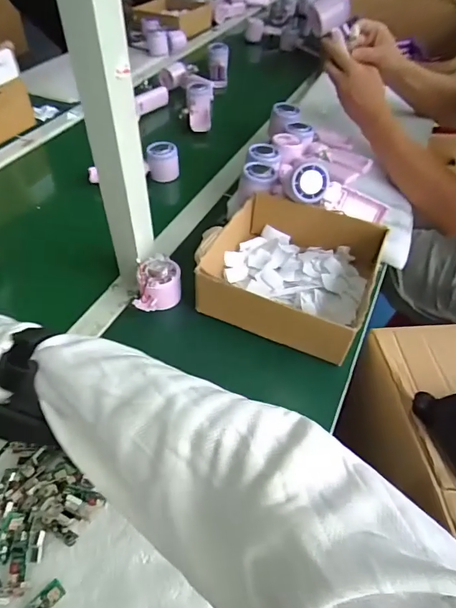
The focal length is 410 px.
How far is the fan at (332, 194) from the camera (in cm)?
60.4
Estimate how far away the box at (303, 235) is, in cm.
55.6
